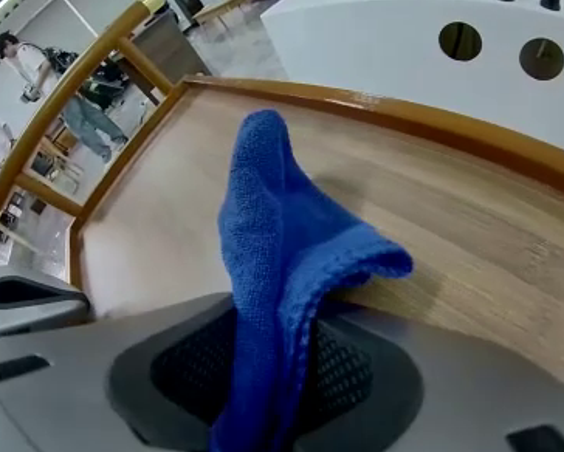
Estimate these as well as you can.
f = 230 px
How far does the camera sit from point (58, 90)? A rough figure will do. 0.19 m
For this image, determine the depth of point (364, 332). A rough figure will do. 0.07 m
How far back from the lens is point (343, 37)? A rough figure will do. 0.58 m
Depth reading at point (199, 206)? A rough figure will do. 0.18 m
